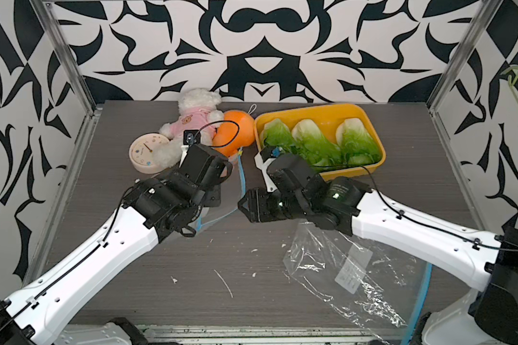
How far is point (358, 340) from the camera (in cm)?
78.8
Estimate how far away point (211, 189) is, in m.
0.590
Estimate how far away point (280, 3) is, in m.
0.994
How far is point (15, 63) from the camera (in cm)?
88.2
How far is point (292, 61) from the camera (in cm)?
115.7
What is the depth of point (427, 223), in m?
0.495
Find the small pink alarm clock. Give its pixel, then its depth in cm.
(141, 158), 105.1 cm
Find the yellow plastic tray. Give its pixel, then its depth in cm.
(337, 137), 108.2 cm
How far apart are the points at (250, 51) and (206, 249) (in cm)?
59.3
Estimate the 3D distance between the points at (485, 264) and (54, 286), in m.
0.514
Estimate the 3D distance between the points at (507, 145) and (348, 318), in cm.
60.7
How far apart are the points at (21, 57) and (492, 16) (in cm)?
125.4
